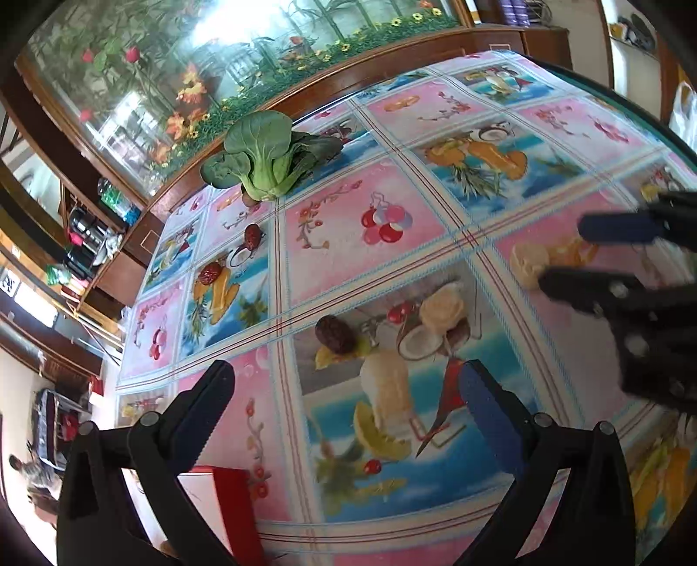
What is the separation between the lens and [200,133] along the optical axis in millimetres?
919

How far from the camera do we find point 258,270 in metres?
0.24

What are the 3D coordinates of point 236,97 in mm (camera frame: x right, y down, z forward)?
(-473, -823, 876)

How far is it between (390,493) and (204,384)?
0.339 ft

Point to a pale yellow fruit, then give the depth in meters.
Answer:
(440,303), 0.134 meters

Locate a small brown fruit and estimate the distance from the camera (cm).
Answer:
(247, 199), 30.6 cm

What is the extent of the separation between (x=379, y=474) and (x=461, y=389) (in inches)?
2.47

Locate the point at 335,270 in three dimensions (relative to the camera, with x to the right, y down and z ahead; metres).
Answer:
(-0.008, -0.013, 0.198)

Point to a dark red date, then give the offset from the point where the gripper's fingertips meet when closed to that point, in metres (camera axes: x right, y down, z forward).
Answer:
[335,334], offset (-0.006, -0.008, 0.020)

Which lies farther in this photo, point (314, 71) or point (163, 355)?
point (314, 71)

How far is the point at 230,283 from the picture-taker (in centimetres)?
25.2

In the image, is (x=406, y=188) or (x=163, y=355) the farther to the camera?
(x=163, y=355)

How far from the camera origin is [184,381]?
8.34 inches

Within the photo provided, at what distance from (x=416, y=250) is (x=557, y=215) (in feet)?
0.35

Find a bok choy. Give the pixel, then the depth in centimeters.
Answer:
(266, 157), 25.9 centimeters

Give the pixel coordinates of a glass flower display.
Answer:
(305, 52)

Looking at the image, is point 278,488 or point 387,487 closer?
point 387,487

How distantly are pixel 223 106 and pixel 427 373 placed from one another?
1263mm

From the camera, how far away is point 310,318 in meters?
0.18

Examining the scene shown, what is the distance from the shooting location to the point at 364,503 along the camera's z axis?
0.347 feet

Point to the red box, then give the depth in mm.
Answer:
[226, 492], 114 mm

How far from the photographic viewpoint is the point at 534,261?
13.2 cm

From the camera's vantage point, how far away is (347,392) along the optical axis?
5.72 inches
